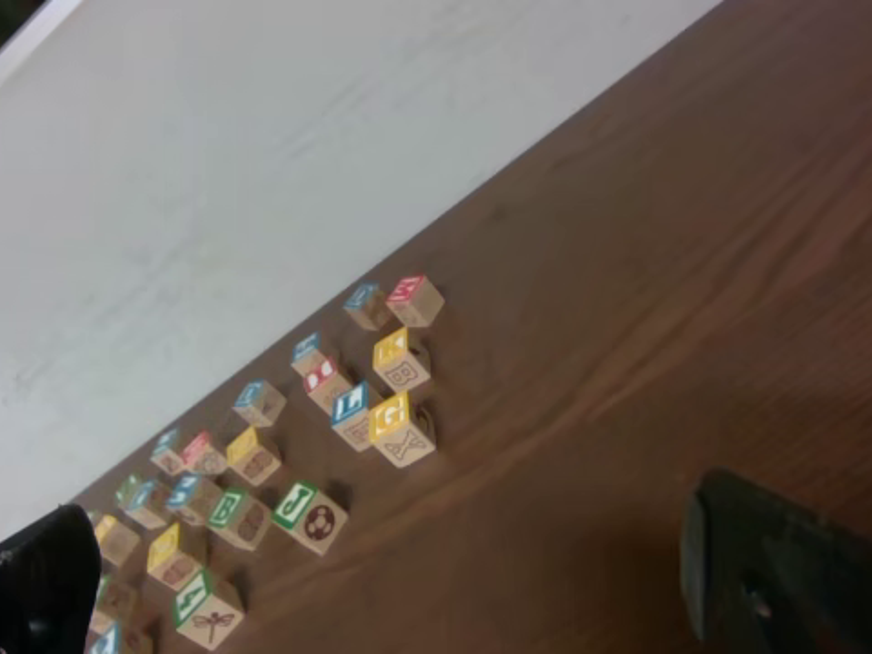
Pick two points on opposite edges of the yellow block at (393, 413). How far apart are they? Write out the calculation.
Physical size ≈ 2.9 cm
Edge pixels: (369, 427), (409, 405)
Apparent size = √((409 − 369)² + (427 − 405)²) = 46 px
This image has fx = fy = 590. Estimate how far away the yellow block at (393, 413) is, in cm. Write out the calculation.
Distance = focal length × physical size / apparent size = 590 × 2.9 / 46 = 37.2 cm
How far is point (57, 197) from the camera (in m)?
0.557
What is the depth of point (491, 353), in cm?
39.3
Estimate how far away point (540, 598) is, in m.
0.251
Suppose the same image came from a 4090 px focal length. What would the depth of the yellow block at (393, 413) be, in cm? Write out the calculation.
Distance = focal length × physical size / apparent size = 4090 × 2.9 / 46 = 257.8 cm
